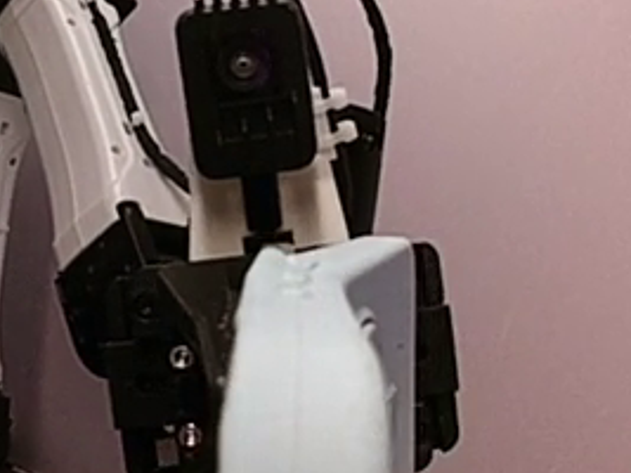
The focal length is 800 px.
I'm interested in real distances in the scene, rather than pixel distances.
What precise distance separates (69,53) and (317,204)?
0.732 ft

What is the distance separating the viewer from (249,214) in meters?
0.235

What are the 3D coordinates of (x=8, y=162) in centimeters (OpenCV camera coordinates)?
(-19.2, -4.6, 47.7)

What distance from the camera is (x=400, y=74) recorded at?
66.3 centimetres

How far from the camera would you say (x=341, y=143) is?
0.979ft

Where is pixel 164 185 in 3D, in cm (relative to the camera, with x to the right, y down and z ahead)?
(-7.3, -2.4, 38.4)

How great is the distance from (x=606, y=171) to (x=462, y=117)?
5.97 inches

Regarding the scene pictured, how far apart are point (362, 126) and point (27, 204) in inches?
16.75

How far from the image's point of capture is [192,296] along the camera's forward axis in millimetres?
212

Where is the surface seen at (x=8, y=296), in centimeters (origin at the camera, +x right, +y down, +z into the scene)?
(-26.6, 5.4, 66.1)

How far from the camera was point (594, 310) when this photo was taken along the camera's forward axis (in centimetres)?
74.5

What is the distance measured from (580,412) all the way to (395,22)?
429 mm

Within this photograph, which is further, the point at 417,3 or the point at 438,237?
the point at 438,237

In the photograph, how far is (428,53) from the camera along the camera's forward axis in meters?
0.661

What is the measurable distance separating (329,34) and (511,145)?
188 millimetres

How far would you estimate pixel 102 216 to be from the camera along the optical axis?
1.170 feet

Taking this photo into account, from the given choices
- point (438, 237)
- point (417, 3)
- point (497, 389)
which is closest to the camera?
point (417, 3)

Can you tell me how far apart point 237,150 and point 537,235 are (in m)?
0.544

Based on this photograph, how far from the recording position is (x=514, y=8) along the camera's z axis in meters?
0.658

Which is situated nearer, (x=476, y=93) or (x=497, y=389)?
(x=476, y=93)

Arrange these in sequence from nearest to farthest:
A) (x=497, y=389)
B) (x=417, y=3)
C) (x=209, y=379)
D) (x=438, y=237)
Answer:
1. (x=209, y=379)
2. (x=417, y=3)
3. (x=438, y=237)
4. (x=497, y=389)

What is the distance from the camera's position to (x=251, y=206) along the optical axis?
234 millimetres
